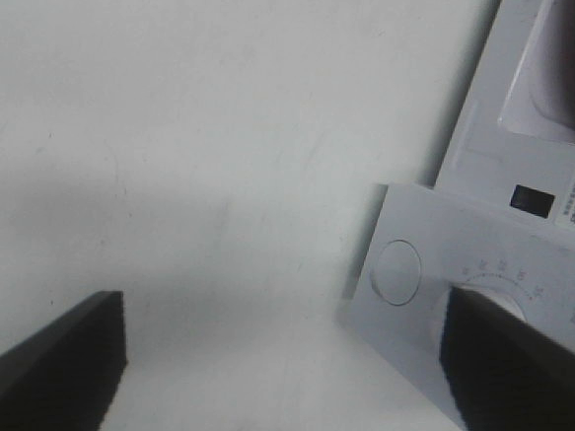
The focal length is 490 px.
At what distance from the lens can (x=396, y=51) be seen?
0.936ft

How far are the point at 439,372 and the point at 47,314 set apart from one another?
193mm

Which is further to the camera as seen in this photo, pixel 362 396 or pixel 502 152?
pixel 362 396

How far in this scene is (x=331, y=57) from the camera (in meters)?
0.27

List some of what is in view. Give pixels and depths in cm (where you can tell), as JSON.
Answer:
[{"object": "dial", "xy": [506, 303]}, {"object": "round button", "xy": [397, 271], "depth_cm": 27.9}]

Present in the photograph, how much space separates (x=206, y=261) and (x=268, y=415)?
0.396 feet

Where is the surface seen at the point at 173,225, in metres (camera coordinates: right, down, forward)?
(-0.060, 0.005, 0.257)

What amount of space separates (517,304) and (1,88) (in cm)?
23.6

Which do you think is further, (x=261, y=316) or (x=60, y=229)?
(x=261, y=316)

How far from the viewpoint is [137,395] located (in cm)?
27.8

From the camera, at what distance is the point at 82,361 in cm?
9.6

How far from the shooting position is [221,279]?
0.917 ft

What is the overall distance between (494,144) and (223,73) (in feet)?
0.45

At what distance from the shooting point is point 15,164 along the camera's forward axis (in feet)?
0.71

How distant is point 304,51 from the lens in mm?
260

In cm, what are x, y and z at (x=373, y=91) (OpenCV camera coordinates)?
(5.0, -7.3, 28.7)

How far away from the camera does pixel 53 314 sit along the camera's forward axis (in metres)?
0.24

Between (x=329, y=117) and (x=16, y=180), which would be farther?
(x=329, y=117)
